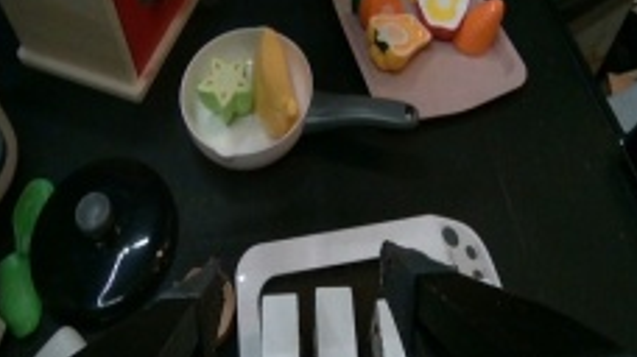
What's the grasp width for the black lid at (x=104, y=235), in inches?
4.2 inches

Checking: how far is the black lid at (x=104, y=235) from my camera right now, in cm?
32.3 centimeters

